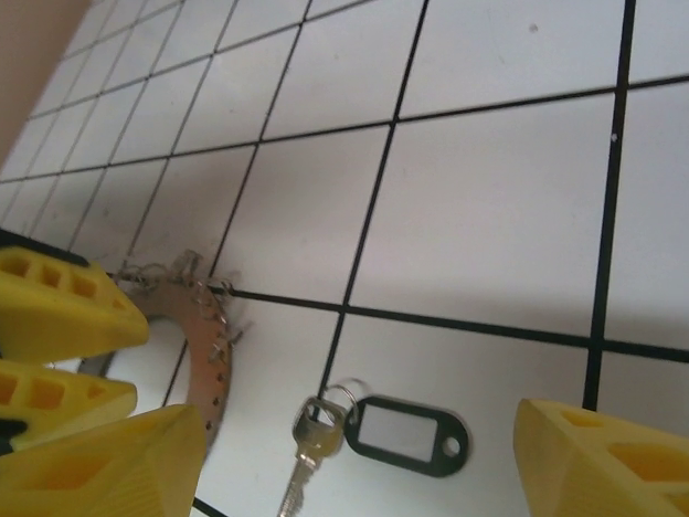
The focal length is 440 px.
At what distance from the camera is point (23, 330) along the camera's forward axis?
0.550 feet

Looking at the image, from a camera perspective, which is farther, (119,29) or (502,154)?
(119,29)

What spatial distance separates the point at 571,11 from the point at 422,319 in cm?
15.1

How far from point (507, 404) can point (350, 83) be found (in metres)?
0.19

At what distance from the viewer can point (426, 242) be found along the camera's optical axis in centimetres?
18.6

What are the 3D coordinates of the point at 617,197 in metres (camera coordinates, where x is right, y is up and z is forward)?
(0.096, 0.021, 0.151)

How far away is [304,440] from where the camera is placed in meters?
0.18

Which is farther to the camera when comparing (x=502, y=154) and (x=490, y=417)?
(x=502, y=154)

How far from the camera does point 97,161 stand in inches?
16.30

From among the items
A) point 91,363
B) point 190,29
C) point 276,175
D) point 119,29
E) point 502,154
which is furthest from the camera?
point 119,29

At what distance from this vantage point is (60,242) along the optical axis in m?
0.39

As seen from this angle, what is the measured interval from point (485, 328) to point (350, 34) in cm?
20.7

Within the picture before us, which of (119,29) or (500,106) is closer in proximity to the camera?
(500,106)

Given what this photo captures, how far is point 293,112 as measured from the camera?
27.4 cm

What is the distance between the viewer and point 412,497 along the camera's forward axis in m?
0.15

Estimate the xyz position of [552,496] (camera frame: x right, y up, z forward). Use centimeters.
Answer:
(3.7, -4.3, 7.6)

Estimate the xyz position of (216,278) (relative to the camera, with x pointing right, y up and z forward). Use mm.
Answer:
(-73, -12, 251)

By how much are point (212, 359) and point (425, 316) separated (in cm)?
11.5

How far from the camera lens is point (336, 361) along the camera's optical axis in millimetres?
187

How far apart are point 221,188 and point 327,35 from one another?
12.1cm

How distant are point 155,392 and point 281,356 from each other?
0.296ft

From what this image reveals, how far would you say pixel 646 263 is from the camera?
13.9 cm

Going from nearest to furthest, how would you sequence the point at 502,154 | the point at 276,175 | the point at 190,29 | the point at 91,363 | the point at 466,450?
1. the point at 466,450
2. the point at 502,154
3. the point at 276,175
4. the point at 91,363
5. the point at 190,29
